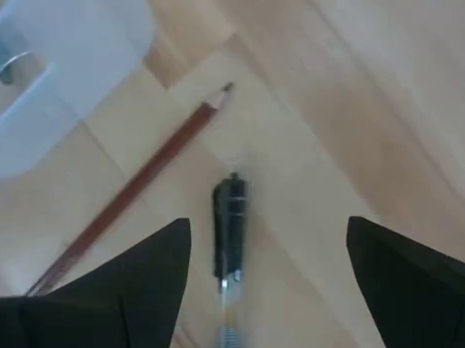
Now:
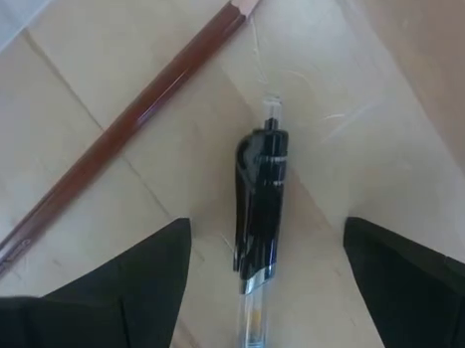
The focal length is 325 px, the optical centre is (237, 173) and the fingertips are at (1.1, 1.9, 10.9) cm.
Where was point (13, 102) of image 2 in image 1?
[72, 164]
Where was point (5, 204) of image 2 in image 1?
[63, 231]
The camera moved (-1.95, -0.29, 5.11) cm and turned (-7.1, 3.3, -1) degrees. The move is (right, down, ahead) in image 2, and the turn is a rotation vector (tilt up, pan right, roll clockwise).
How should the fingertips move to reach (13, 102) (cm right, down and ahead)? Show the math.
Match in image 1: (72, 164)
Lens distortion: small
Corrected for the turn = (72, 164) rotated by (7.1, -3.3, 1) degrees = (46, 119)
Parallax in x = 46 - 13 = 33 px
Pixels from centre = 46 - 237 = -191 px
Depth = (focal length · move right - pixels from centre · move ahead) / parallax = (325 · (-1.95) - (-191) · 5.11) / 33 = (-633.75 - (-976.01)) / 33 = 342.26 / 33 = 10.4 cm
Right of the camera = (x - centre x) · depth / focal length = (13 - 237) · 10.4 / 325 = -7.2 cm
Down from the camera = (y - centre y) · depth / focal length = (102 - 173) · 10.4 / 325 = -2.3 cm
Offset = (right, down, depth) - fingertips = (-7.2, -2.3, 10.4) - (1.1, 1.9, 10.9) = (-8.3, -4.2, -0.5) cm
Would the fingertips close on that exact spot? no
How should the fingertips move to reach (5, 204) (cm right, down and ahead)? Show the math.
Match in image 1: (63, 231)
Lens distortion: small
Corrected for the turn = (63, 231) rotated by (7.1, -3.3, 1) degrees = (40, 188)
Parallax in x = 40 - 5 = 35 px
Pixels from centre = 40 - 237 = -197 px
Depth = (focal length · move right - pixels from centre · move ahead) / parallax = (325 · (-1.95) - (-197) · 5.11) / 35 = (-633.75 - (-1006.67)) / 35 = 372.92 / 35 = 10.7 cm
Right of the camera = (x - centre x) · depth / focal length = (5 - 237) · 10.7 / 325 = -7.6 cm
Down from the camera = (y - centre y) · depth / focal length = (204 - 173) · 10.7 / 325 = 1.0 cm
Offset = (right, down, depth) - fingertips = (-7.6, 1.0, 10.7) - (1.1, 1.9, 10.9) = (-8.7, -0.9, -0.2) cm
Would the fingertips close on that exact spot? no
